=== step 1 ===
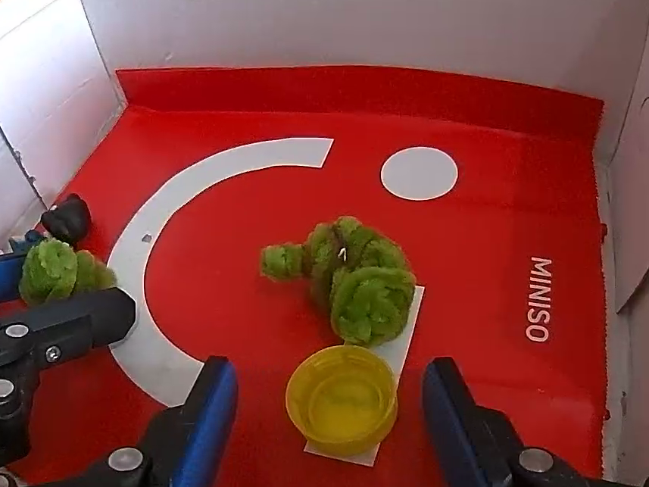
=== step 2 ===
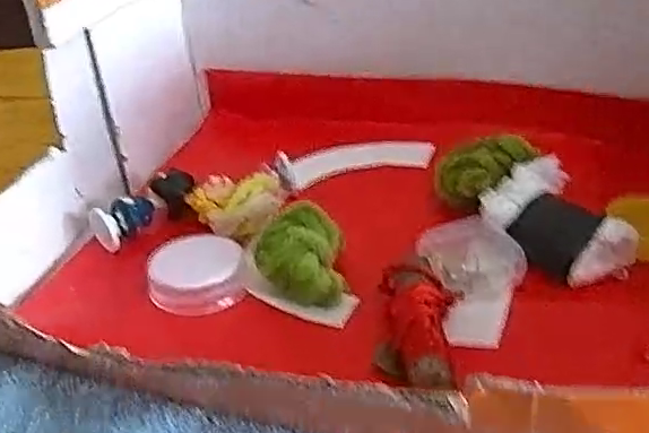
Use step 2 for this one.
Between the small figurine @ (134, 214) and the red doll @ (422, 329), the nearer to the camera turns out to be the red doll.
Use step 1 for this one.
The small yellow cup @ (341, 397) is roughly 30 mm across.
